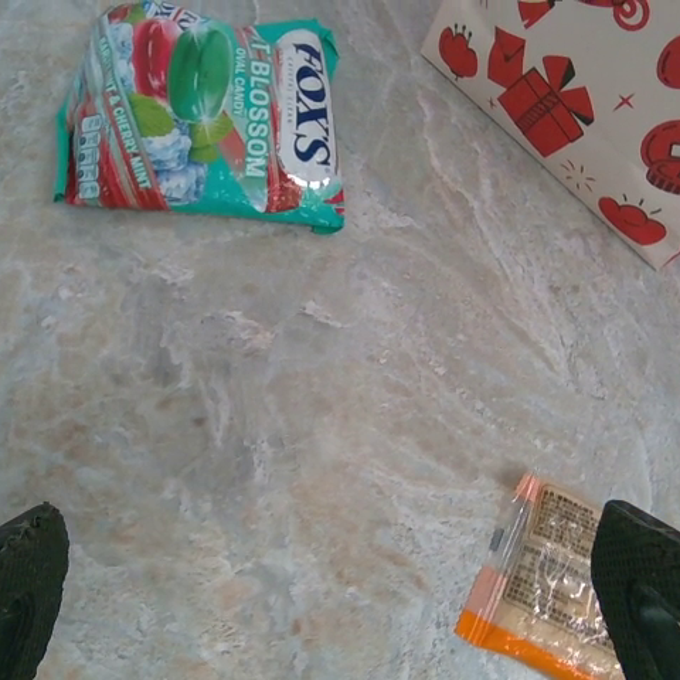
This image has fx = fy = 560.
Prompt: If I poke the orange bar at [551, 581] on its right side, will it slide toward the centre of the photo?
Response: yes

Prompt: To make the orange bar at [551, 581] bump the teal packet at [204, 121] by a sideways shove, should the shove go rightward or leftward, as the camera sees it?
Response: leftward

